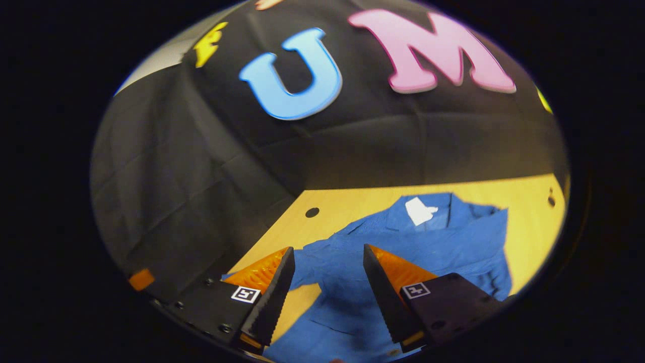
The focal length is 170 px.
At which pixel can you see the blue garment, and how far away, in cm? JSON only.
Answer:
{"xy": [403, 237], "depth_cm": 31.3}

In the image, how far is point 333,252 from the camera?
35.8cm

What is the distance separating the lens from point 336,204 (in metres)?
0.549

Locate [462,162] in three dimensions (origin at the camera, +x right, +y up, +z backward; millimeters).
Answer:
(386, 74, -325)

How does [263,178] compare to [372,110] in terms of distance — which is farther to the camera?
[263,178]

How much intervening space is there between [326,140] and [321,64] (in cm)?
26.5

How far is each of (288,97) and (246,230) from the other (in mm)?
728

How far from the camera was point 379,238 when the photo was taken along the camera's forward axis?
343 millimetres

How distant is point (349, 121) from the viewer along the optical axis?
1.317 feet

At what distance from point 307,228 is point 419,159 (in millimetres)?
411

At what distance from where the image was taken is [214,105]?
0.524m

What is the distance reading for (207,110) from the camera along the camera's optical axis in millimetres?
540

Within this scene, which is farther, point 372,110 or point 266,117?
point 266,117

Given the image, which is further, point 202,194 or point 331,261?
point 202,194

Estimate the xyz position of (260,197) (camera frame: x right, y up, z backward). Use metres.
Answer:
(-0.323, -0.068, -0.769)

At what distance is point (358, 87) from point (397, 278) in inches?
16.47

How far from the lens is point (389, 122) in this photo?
35.9 cm

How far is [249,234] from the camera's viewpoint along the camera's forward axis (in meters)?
0.755
